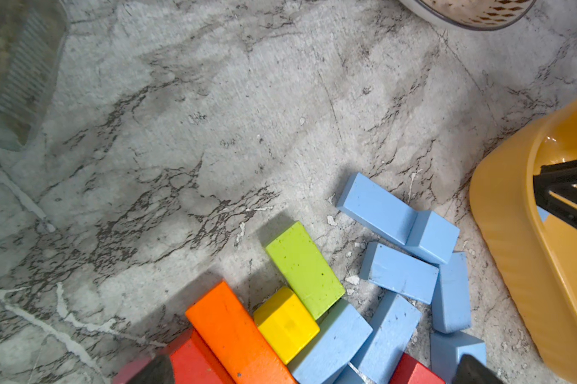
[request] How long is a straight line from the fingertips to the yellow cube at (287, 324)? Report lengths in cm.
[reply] The gap between the jaw tips and the yellow cube at (287, 324) is about 8.2 cm.
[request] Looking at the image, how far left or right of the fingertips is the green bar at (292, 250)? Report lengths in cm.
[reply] The left/right gap between the gripper fingers and the green bar at (292, 250) measures 1.0 cm left.
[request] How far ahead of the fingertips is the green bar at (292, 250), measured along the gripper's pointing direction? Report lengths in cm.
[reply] To be level with the green bar at (292, 250), the gripper must still advance 9.6 cm.
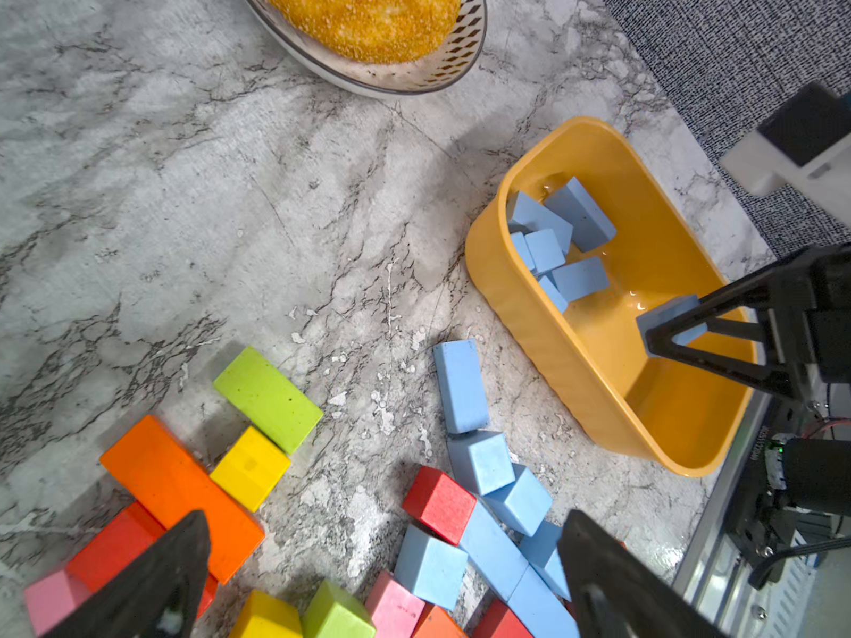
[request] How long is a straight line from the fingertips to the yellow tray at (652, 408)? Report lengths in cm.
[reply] The gap between the jaw tips and the yellow tray at (652, 408) is about 31.4 cm.
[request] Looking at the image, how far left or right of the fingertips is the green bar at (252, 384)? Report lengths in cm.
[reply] The left/right gap between the gripper fingers and the green bar at (252, 384) measures 7.1 cm left.
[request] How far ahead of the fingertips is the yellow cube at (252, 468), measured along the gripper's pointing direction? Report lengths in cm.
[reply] To be level with the yellow cube at (252, 468), the gripper must still advance 6.9 cm.
